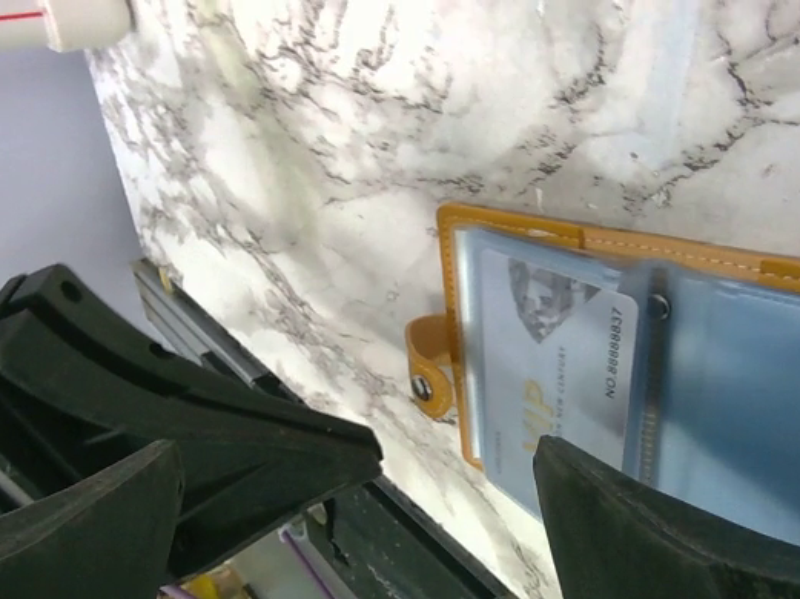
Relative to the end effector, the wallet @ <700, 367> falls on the right.
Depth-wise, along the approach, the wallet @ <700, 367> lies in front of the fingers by 8 millimeters.
